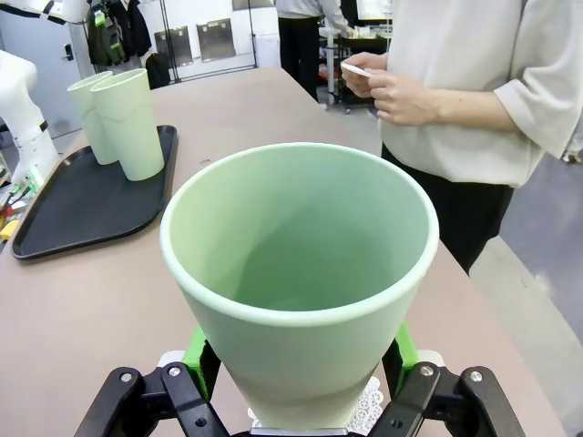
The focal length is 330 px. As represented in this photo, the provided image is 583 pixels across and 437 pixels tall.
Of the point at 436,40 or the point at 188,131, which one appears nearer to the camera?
the point at 436,40

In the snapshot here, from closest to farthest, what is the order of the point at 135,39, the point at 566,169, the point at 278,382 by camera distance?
1. the point at 278,382
2. the point at 566,169
3. the point at 135,39

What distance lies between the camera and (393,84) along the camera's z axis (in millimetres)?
435

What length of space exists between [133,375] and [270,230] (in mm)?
76

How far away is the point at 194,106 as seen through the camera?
2.337ft

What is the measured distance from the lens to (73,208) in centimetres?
43.0

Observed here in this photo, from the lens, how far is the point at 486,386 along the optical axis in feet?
0.263

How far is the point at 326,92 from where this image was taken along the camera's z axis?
3206 millimetres

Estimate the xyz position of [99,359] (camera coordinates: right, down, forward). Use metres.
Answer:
(-0.176, 0.117, 0.246)

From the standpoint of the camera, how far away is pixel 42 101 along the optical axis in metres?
2.992

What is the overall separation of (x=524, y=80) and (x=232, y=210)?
1.555 feet

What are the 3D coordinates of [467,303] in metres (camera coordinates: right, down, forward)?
(0.159, 0.067, 0.267)

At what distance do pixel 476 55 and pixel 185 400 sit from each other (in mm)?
518

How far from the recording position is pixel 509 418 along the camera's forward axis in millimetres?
67

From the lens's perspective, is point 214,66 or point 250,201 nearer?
point 250,201

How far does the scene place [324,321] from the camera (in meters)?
0.065

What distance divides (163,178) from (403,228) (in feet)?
1.429

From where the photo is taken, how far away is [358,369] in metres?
0.088

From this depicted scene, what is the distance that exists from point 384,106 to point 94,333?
477 mm

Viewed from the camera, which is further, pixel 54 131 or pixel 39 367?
pixel 54 131

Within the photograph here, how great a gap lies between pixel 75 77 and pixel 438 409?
14.135 feet

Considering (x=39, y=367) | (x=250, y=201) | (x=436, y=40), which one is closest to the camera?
(x=250, y=201)

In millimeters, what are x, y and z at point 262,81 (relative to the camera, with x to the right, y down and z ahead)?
(-83, -398, 820)
